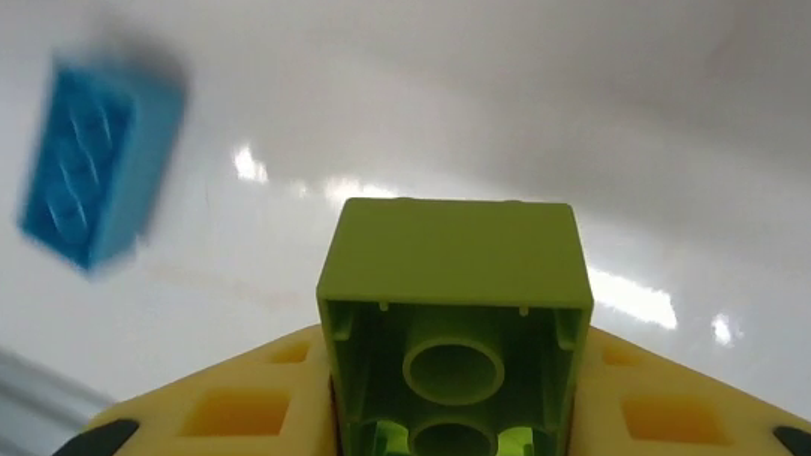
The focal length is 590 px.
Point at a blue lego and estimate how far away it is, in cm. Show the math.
Pixel: (112, 115)
Edge pixels: (78, 266), (124, 66)
Apparent size = √((124 - 78)² + (266 - 66)²) = 205 px
Real size ≈ 6.6 cm
Depth = focal length × real size / apparent size = 590 × 6.6 / 205 = 19.0 cm
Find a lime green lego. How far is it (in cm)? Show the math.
Pixel: (455, 305)
Edge pixels: (329, 353), (579, 353)
Apparent size = 579 - 329 = 250 px
Real size ≈ 2.9 cm
Depth = focal length × real size / apparent size = 590 × 2.9 / 250 = 6.8 cm
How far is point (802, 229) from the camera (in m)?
0.15
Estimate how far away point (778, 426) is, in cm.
6.3
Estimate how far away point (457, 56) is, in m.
0.17
